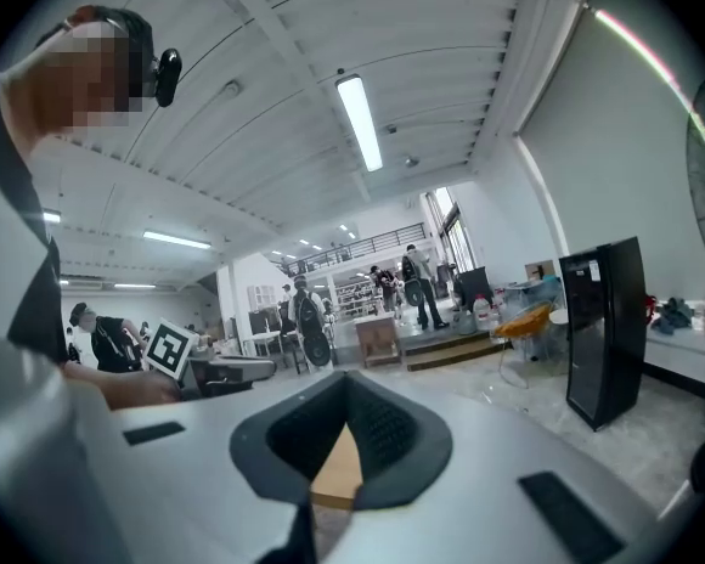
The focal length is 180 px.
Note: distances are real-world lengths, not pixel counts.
distance from point (311, 209) to point (179, 214)? Tell me briefly.
Estimated: 7.5 feet.
Which one is more distant from the lens: point (223, 350) or point (179, 214)? Answer in a sentence.
Point (223, 350) sits farther back.
Estimate the distance that separates point (223, 350) and point (233, 141). Answer in a sentence.
My estimate is 12.8 feet.
